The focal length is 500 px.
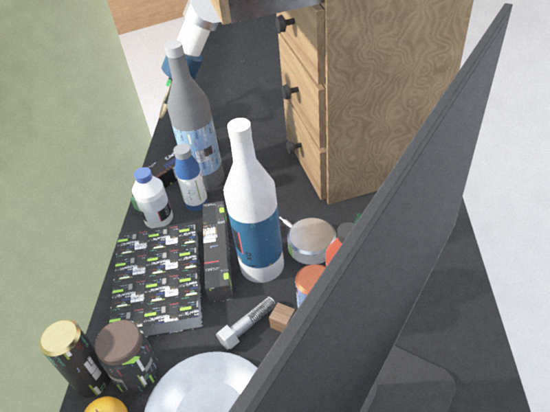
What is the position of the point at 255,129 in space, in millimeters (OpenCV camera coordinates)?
(-45, -176, 1143)

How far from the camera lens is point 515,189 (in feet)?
6.173

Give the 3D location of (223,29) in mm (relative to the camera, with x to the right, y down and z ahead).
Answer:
(-157, -532, 1504)

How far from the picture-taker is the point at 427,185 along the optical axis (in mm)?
428

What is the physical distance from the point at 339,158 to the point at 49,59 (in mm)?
843

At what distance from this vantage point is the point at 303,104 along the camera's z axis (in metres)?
0.888

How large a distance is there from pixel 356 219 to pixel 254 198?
242 millimetres

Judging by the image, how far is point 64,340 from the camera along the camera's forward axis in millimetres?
641

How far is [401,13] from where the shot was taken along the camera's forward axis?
0.722 meters

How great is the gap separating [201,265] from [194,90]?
30.9 centimetres

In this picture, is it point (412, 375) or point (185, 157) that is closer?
point (412, 375)

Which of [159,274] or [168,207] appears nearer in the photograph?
[159,274]

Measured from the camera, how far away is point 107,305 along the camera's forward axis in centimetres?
83.6

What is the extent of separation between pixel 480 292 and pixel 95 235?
112.2 centimetres

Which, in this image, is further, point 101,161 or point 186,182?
point 101,161

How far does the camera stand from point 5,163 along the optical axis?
3.545ft

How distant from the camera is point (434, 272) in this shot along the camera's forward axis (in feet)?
2.714
